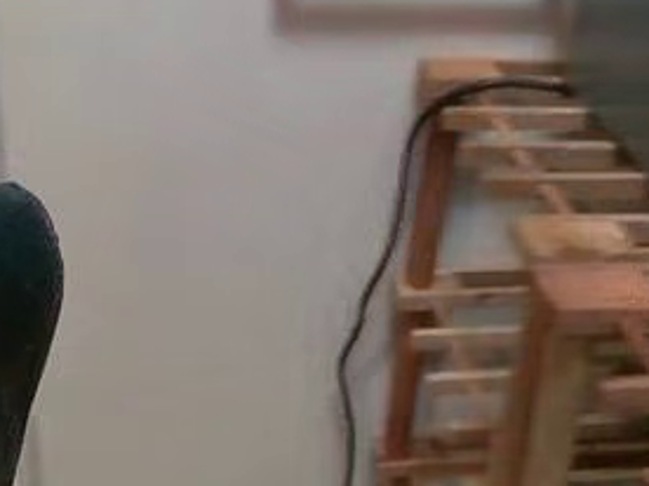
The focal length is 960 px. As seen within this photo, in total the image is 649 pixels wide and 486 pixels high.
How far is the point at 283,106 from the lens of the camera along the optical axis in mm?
658

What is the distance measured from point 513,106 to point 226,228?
23.2 centimetres

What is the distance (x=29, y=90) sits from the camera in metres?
0.627

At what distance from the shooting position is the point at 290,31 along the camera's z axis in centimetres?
62.8

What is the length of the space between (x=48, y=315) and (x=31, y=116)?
57.1cm

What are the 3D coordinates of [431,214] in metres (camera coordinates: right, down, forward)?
(0.076, -0.021, 0.694)

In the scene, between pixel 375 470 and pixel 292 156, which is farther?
pixel 375 470

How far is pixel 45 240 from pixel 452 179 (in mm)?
602

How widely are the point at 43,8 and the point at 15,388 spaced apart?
55.6 centimetres

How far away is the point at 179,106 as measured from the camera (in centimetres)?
64.7

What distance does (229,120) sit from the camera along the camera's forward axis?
2.159ft

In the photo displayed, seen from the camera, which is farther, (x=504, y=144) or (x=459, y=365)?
(x=459, y=365)

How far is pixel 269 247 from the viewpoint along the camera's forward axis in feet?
2.375

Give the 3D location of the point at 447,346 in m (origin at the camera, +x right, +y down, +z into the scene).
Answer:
(0.087, 0.074, 0.703)

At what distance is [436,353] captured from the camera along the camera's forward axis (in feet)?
2.519

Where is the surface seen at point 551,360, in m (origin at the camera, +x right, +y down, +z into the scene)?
(0.101, 0.053, 0.441)

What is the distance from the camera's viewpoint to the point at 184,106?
2.125 ft

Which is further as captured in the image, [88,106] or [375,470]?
[375,470]

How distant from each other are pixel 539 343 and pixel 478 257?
28.9cm

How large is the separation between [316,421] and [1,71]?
1.308 ft

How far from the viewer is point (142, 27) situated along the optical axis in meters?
0.612
